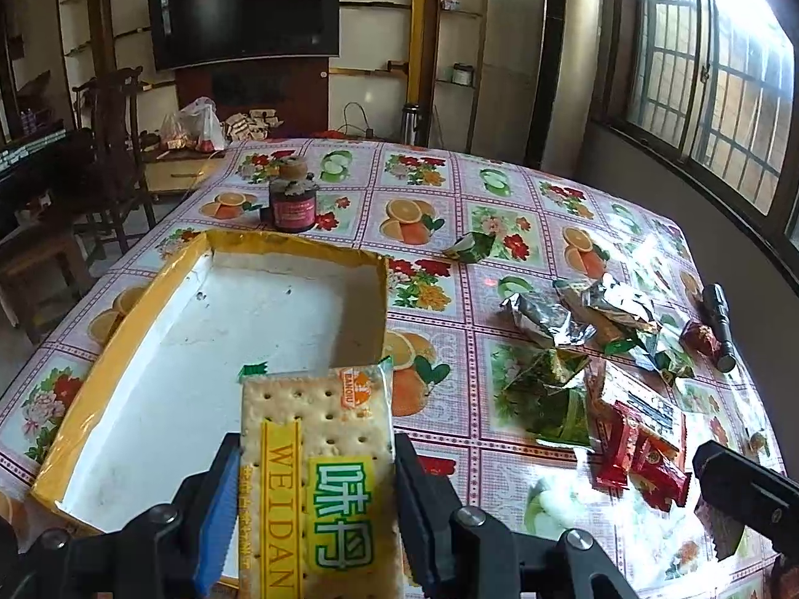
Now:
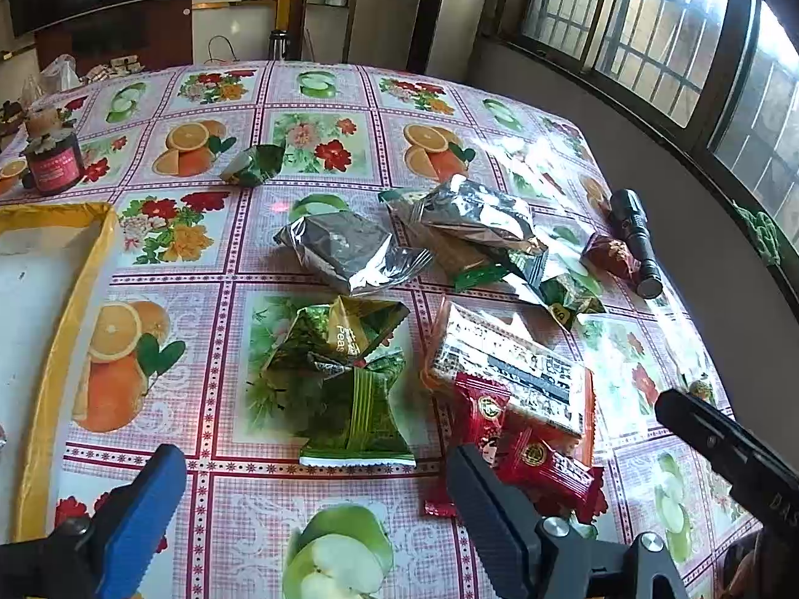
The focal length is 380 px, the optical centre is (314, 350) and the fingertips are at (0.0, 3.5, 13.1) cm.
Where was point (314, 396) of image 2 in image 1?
[534, 409]
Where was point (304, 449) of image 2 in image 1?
[535, 437]
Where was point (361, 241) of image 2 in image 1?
[554, 315]
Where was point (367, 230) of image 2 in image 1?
[555, 308]
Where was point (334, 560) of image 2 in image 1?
[551, 506]
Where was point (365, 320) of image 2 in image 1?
[568, 362]
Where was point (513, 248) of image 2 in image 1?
[640, 328]
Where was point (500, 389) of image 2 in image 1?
[636, 414]
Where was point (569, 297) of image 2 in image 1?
[672, 365]
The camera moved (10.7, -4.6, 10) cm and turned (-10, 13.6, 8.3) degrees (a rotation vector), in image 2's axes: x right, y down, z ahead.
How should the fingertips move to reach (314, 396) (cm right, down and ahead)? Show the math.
Match in image 1: (534, 409)
Lens distortion: too large to triangulate
Depth by eye ≈ 19.2 cm
Right of the camera = (x − centre x) × depth ÷ focal length = (314 − 314) × 19.2 ÷ 380 = 0.0 cm
Down from the camera = (y − centre y) × depth ÷ focal length = (396 − 350) × 19.2 ÷ 380 = 2.3 cm
Offset = (right, down, depth) − fingertips = (0.0, 2.3, 19.2) − (0.0, 3.5, 13.1) = (0.0, -1.2, 6.1) cm
Would closing now pinch that exact spot? no
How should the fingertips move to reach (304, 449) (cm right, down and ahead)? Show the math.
Match in image 1: (535, 437)
Lens distortion: too large to triangulate
Depth by eye ≈ 16.5 cm
Right of the camera = (x − centre x) × depth ÷ focal length = (304 − 314) × 16.5 ÷ 380 = -0.4 cm
Down from the camera = (y − centre y) × depth ÷ focal length = (449 − 350) × 16.5 ÷ 380 = 4.3 cm
Offset = (right, down, depth) − fingertips = (-0.4, 4.3, 16.5) − (0.0, 3.5, 13.1) = (-0.4, 0.8, 3.4) cm
Would closing now pinch that exact spot? no
